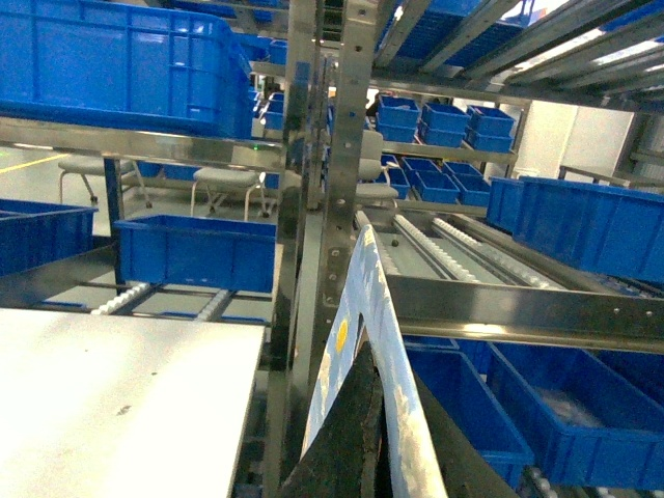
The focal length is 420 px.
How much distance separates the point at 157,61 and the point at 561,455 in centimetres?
117.1

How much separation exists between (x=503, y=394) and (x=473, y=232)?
516 mm

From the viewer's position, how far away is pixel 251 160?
0.678 metres

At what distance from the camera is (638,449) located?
0.984m

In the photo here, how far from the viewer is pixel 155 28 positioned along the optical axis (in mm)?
625

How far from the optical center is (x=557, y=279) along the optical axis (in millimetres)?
909

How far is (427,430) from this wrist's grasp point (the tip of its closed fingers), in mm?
33

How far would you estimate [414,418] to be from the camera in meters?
0.071

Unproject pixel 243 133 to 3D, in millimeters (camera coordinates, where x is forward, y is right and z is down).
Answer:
(858, -202, -258)

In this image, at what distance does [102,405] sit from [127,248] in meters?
0.706

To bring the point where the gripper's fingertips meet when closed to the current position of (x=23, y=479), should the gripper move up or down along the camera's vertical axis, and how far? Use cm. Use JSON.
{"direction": "down", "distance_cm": 22.6}

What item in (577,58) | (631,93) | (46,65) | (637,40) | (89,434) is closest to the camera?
(89,434)

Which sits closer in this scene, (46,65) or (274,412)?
(46,65)

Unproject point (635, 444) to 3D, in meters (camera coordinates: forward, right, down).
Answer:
(0.977, 0.693, 0.441)

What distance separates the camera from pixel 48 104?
2.069ft

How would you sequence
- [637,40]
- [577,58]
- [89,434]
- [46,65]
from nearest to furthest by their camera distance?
[89,434] < [46,65] < [637,40] < [577,58]

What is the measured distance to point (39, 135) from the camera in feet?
2.091

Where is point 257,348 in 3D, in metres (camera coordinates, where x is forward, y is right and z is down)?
(0.739, -0.148, 0.161)

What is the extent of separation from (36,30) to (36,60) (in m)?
0.042

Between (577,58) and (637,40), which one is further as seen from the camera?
(577,58)

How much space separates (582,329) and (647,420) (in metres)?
0.659

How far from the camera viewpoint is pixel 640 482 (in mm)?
1014

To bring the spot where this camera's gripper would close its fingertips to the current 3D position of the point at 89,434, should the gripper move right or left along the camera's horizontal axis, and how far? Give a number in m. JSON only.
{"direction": "left", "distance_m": 0.330}

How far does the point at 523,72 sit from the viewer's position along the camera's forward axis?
1.257 meters

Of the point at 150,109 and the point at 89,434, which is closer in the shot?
the point at 89,434

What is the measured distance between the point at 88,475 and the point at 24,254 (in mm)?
900

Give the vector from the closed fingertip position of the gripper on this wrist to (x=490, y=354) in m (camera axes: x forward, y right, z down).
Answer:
(1.258, 0.479, 0.293)
